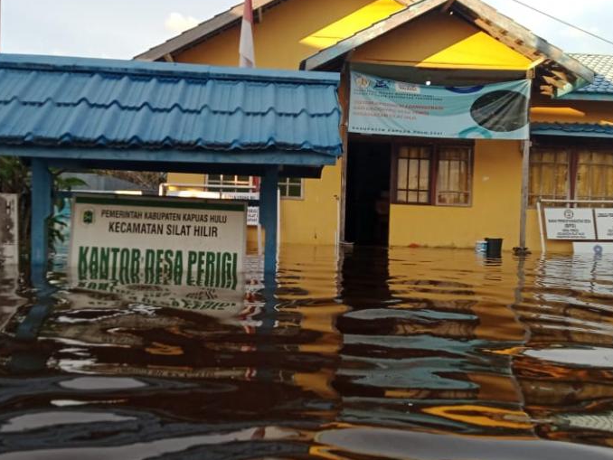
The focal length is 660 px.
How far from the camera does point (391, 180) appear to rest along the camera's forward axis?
1416cm

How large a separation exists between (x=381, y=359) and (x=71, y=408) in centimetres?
146

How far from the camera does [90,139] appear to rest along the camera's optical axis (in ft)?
14.2

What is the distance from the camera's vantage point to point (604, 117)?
1441cm

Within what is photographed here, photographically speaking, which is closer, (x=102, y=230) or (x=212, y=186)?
(x=102, y=230)

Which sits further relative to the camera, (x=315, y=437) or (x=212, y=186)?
(x=212, y=186)

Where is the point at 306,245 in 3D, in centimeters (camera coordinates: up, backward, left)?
(-31, -1328, -1)

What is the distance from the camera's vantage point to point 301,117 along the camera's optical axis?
4.64 m

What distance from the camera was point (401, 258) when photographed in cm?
1031

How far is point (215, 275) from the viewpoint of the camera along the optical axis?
198 inches

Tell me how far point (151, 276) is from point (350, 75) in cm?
850

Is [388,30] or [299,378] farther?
[388,30]

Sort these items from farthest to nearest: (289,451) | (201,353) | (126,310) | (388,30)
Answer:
(388,30) > (126,310) > (201,353) > (289,451)

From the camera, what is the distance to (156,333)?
339 centimetres

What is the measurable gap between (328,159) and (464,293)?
2153mm

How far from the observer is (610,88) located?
13.8 meters

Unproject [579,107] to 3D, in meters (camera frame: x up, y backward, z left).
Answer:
(2.64, -14.22, -5.86)

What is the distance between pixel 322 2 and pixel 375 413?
1330 centimetres

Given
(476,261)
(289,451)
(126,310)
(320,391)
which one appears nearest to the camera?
(289,451)

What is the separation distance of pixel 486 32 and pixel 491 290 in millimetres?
8681

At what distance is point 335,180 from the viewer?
13.6 metres

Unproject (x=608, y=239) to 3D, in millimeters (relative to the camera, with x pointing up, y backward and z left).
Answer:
(-194, -13987, -6406)

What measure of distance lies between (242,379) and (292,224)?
11.0 meters
